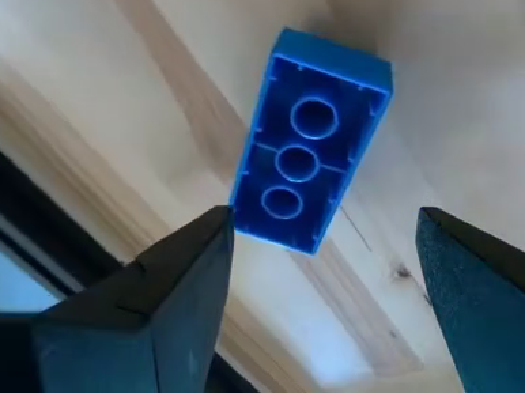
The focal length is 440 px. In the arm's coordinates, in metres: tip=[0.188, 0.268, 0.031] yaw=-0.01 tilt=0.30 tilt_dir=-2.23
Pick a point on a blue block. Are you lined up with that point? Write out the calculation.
Blue block: pixel (327, 82)
Where the gripper would land: (342, 176)
Error right in the image ≈ -0.005 m
Error up in the image ≈ 0.028 m
Image right, in the arm's axes = (cos(yaw), sin(yaw)) = (cos(-0.01), sin(-0.01)) = (1.000, -0.010)
Image up, in the arm's axes = (-sin(yaw), cos(yaw)) = (0.010, 1.000)
Move = error right × image right + error up × image up = -0.005 × (1.000, -0.010) + 0.028 × (0.010, 1.000) = (-0.005, 0.028) m
New position = tip + move = (0.188, 0.268) + (-0.005, 0.028) = (0.183, 0.296) m
Length of the move = √((-0.005)² + 0.028²) = 0.028 m
Lined up (within 0.02 m)? 0.028 ≥ 0.02, so no
